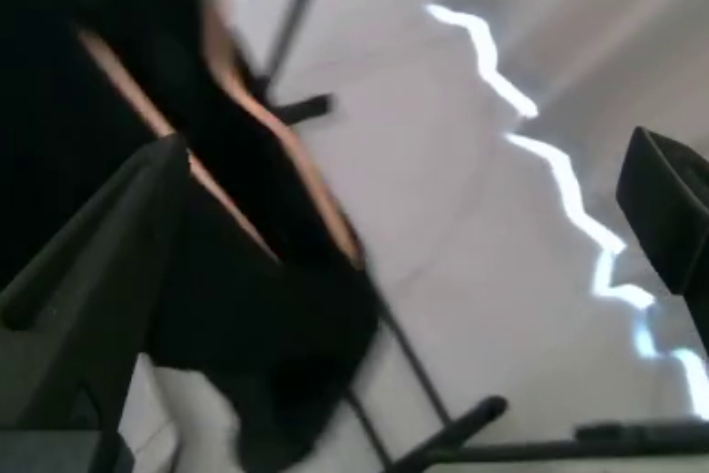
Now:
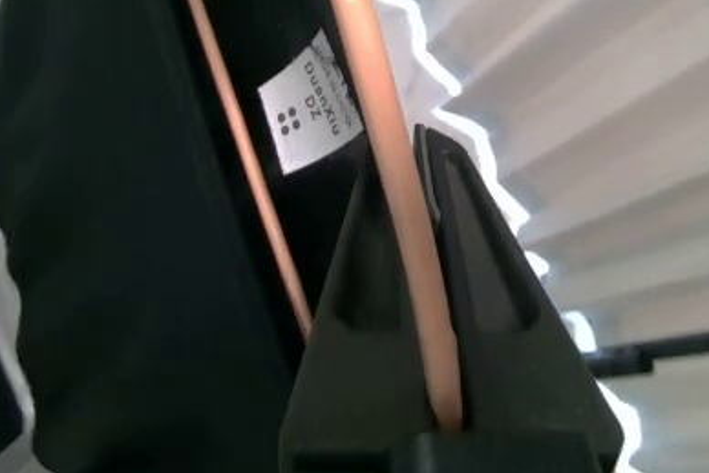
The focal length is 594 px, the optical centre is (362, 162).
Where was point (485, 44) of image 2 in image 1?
[560, 61]
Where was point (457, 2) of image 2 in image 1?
[528, 19]
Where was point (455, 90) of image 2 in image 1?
[530, 111]
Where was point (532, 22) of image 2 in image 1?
[613, 34]
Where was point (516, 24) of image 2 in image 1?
[595, 37]
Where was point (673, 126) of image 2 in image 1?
out of view
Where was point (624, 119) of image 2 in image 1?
out of view
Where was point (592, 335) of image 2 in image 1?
[703, 376]
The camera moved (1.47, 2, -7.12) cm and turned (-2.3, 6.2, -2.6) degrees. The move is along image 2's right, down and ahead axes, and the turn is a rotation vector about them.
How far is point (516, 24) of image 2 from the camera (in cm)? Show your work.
In image 1: (595, 37)
Lens distortion: small
With the camera's turn undone = (595, 37) rotated by (2.3, -6.2, 2.6) degrees = (531, 26)
Parallax in x = 531 - 516 = 15 px
Pixels from centre = 531 - 362 = 169 px
Depth = (focal length × move right - pixels from centre × move ahead) / parallax = (594 × 1.47 - 169 × (-7.12)) / 15 = (873.18 - (-1203.28)) / 15 = 2076.46 / 15 = 138.4 cm
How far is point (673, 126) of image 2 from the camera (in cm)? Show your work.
In image 1: out of view, so can't triangulate
Depth by eye ≈ 113.9 cm
